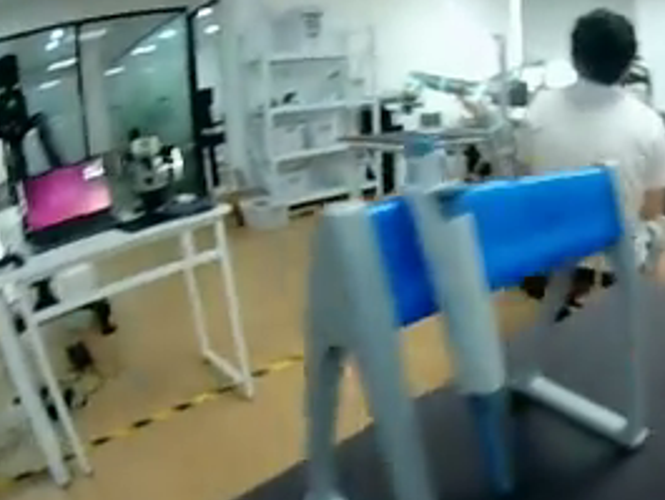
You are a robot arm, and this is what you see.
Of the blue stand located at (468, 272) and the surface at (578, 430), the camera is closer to the blue stand located at (468, 272).
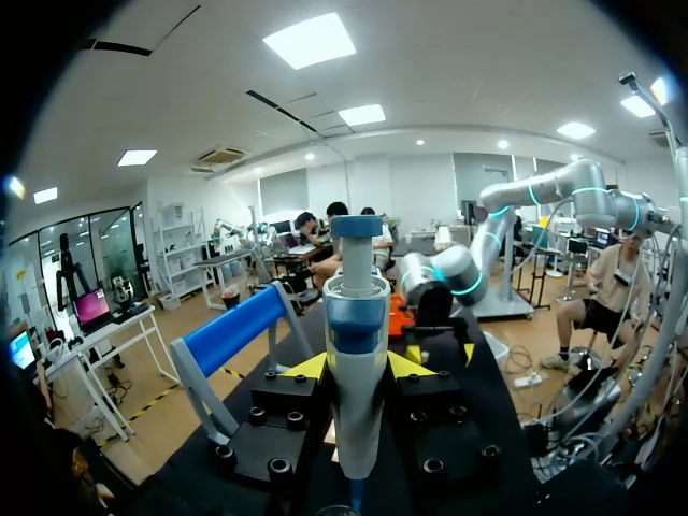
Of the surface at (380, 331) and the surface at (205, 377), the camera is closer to the surface at (380, 331).
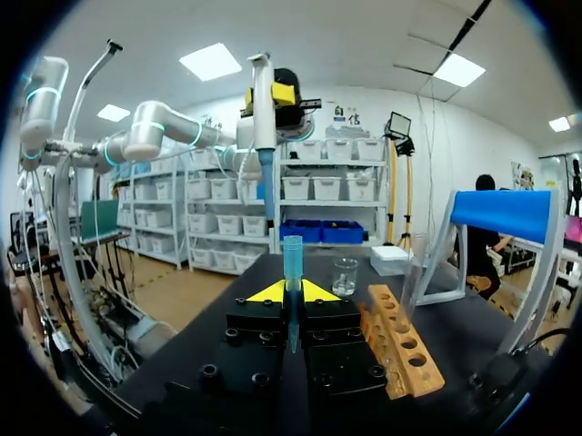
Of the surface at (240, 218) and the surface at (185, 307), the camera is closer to the surface at (185, 307).
